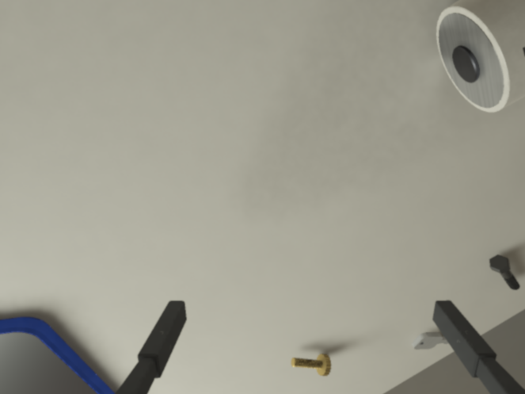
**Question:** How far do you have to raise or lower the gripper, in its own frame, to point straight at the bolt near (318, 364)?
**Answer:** Down: 0.102 m.

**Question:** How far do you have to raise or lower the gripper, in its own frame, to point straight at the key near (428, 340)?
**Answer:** Down: 0.095 m.

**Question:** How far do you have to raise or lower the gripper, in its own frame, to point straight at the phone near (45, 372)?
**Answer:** Down: 0.070 m.

